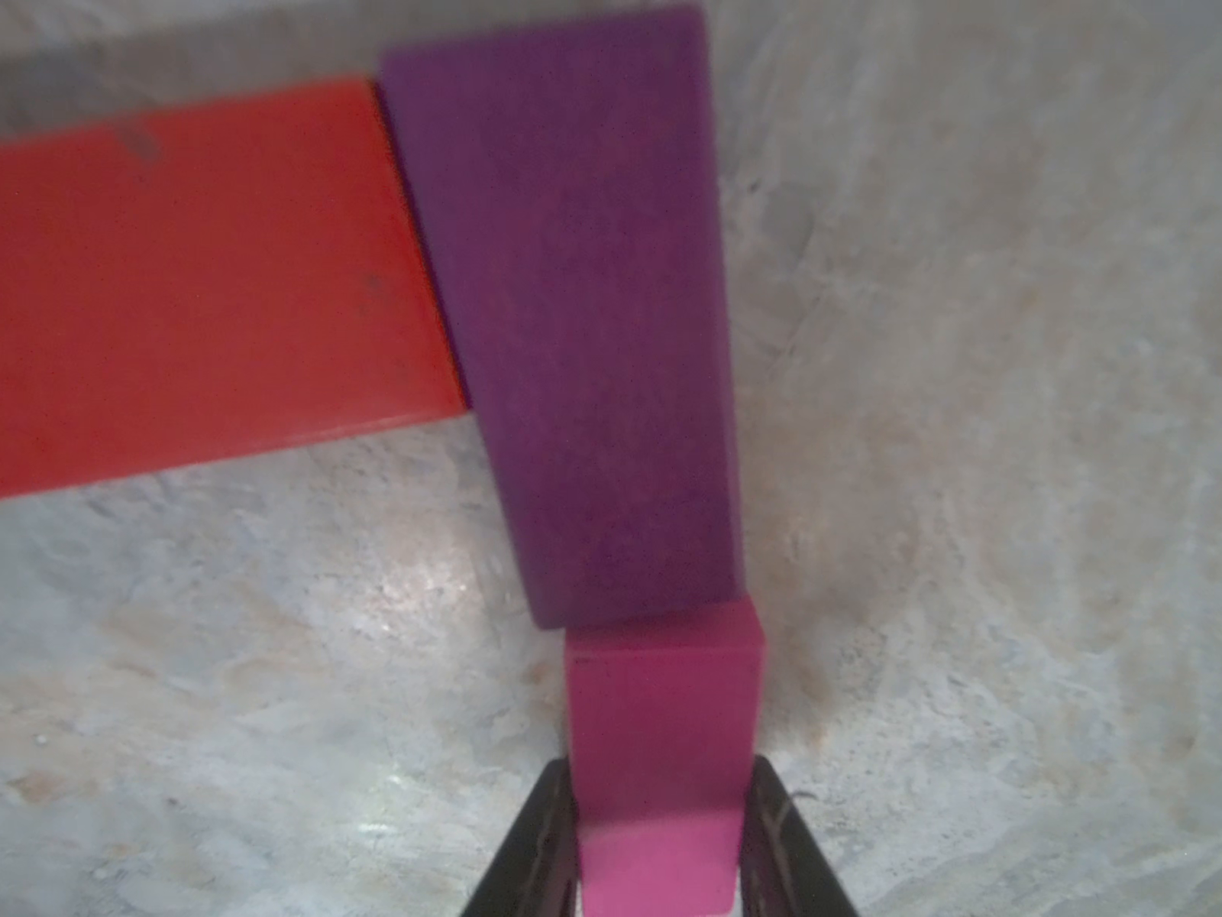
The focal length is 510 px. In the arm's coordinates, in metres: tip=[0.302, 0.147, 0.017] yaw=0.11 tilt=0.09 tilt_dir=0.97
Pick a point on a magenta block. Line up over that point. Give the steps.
Magenta block: at (662, 698)
Going straight down, the gripper lands at: (660, 774)
Gap right in the image ≈ -0.001 m
Gap up in the image ≈ 0.029 m
Image right, in the arm's axes = (cos(yaw), sin(yaw)) = (cos(0.11), sin(0.11)) = (0.994, 0.110)
Image up, in the arm's axes = (-sin(yaw), cos(yaw)) = (-0.110, 0.994)
Move = gap right · image right + gap up · image up = -0.001 · (0.994, 0.110) + 0.029 · (-0.110, 0.994) = (-0.004, 0.029) m
Goal = tip + move = (0.302, 0.147) + (-0.004, 0.029) = (0.298, 0.176) m
Length of the move = √((-0.004)² + 0.029²) = 0.029 m
Already lined up (within 0.02 m)? 0.029 ≥ 0.02, so no
